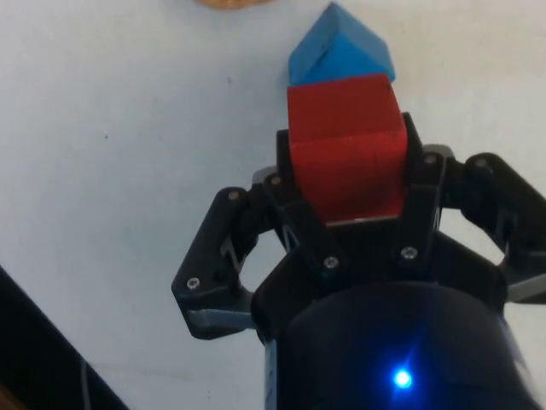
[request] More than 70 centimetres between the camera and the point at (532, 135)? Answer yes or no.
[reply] No
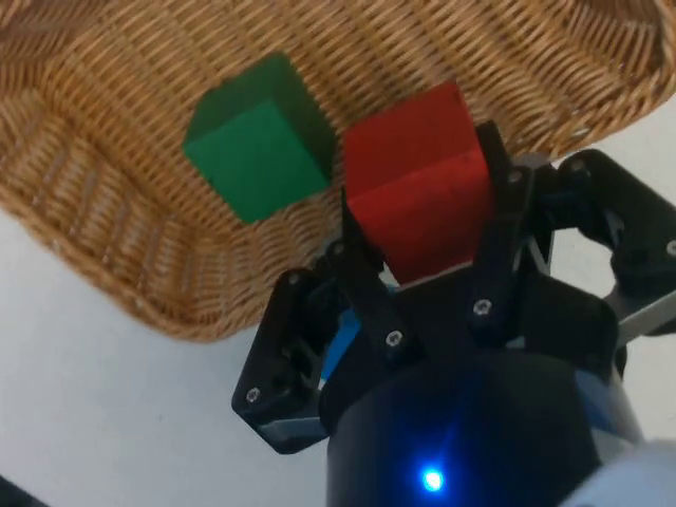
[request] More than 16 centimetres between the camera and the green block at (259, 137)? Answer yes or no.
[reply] Yes
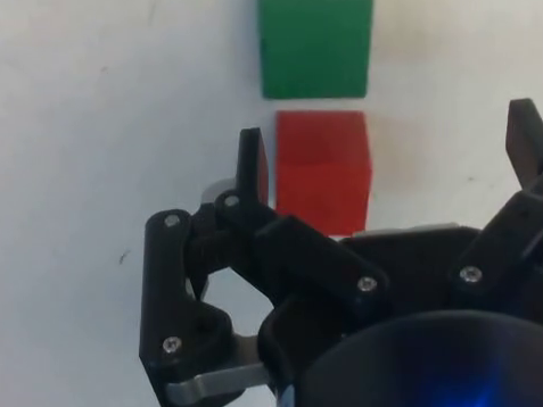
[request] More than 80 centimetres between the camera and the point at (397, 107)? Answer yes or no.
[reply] No
